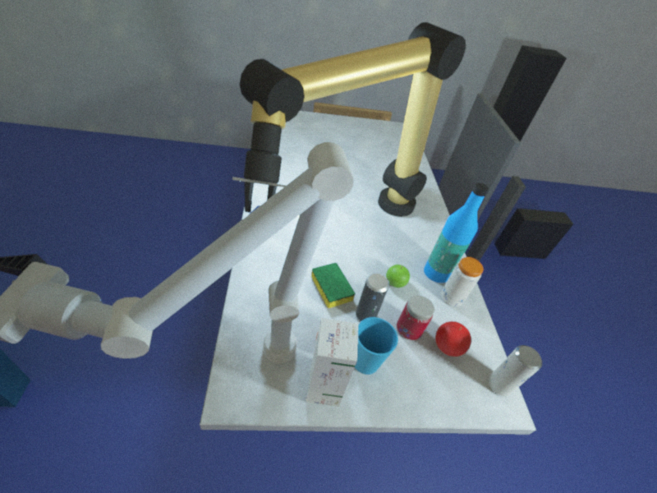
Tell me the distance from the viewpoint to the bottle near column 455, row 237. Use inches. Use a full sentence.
The bottle near column 455, row 237 has a depth from the camera of 35.4 inches.
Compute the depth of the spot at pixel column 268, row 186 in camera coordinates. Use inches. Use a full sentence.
The camera is separated from the spot at pixel column 268, row 186 by 31.0 inches.
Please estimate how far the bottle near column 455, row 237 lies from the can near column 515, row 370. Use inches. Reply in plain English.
Straight-line distance, the bottle near column 455, row 237 to the can near column 515, row 370: 12.7 inches.
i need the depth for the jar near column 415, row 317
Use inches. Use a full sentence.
The distance between the lens and the jar near column 415, row 317 is 32.0 inches.
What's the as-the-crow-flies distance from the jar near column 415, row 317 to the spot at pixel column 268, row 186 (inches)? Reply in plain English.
Straight-line distance, the jar near column 415, row 317 to the spot at pixel column 268, row 186: 16.9 inches.
